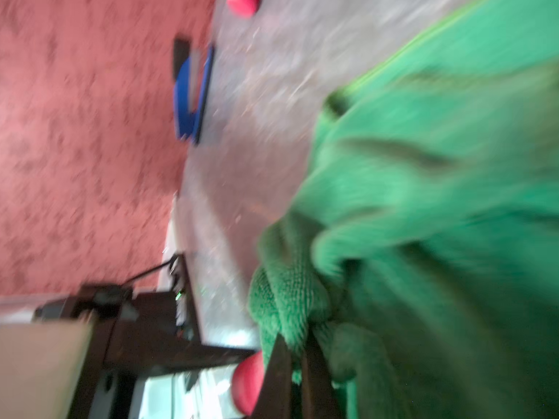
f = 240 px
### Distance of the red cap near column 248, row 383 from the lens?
about 0.134 meters

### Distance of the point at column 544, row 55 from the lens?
about 0.057 meters

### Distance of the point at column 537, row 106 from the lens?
about 0.057 meters

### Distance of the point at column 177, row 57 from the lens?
about 0.392 meters

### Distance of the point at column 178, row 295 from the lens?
about 0.383 meters

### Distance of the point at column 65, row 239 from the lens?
about 0.579 meters

